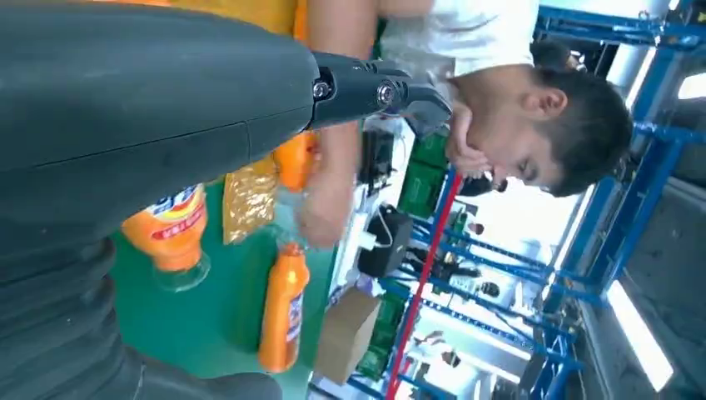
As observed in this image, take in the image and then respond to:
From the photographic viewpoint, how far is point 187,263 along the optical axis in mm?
394

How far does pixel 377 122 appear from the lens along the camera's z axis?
902 mm

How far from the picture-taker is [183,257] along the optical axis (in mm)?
382

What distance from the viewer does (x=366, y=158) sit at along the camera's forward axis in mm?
861
